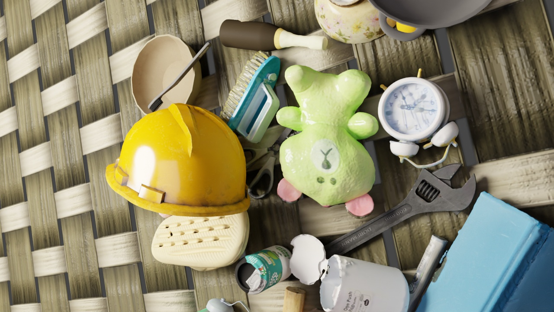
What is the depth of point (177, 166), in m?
0.536
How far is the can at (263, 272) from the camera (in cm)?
59.8
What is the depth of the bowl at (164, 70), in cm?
72.9
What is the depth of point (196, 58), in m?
0.671
